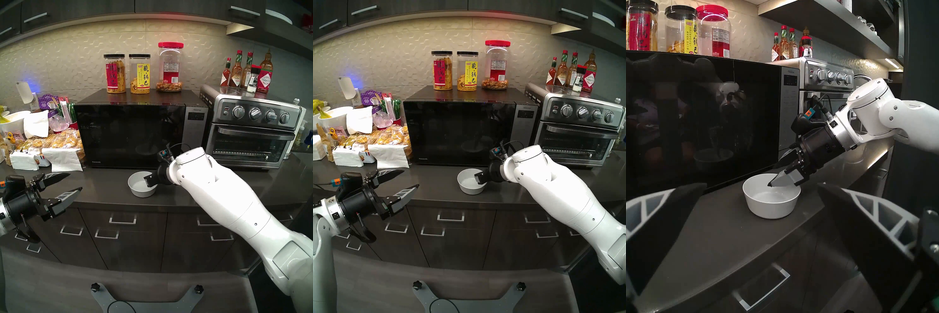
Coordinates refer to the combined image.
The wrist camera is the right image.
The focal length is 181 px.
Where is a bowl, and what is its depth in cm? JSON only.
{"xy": [769, 203], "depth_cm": 32.1}
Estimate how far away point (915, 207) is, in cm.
71.0
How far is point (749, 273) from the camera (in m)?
0.255
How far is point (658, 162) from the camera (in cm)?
32.9
